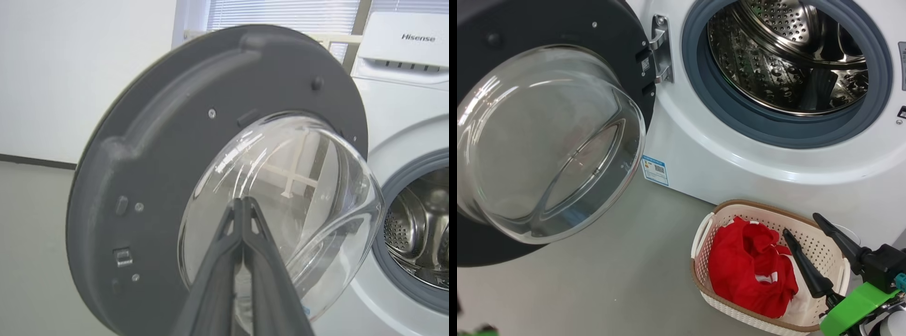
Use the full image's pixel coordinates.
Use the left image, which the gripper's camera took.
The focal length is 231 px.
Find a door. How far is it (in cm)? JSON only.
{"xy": [160, 163], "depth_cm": 17.6}
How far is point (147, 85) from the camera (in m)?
0.17
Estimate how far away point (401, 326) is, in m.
0.46
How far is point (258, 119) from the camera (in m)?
0.21
